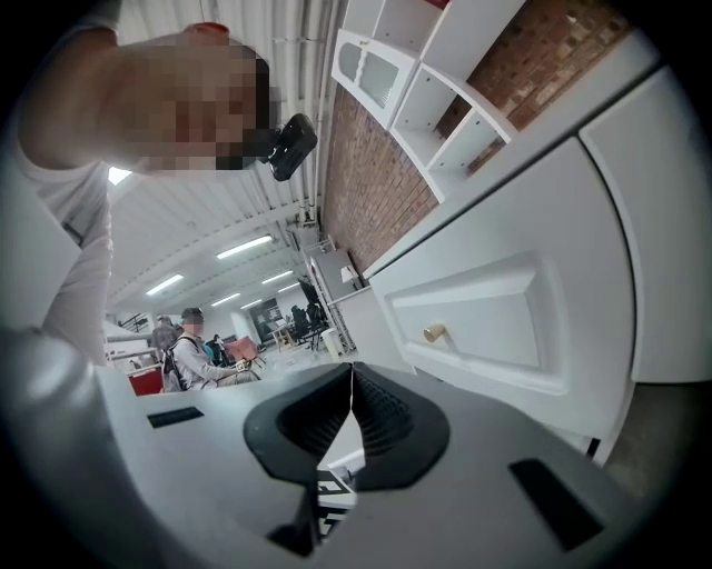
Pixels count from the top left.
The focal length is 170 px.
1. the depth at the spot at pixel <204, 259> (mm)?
3212 mm
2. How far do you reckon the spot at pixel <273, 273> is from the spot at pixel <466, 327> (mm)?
5105 mm
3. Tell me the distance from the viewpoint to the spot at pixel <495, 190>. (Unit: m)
0.088 m
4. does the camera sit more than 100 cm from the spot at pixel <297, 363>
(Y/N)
Y
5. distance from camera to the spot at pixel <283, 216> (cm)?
306.8 cm
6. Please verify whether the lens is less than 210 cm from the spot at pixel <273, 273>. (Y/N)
N
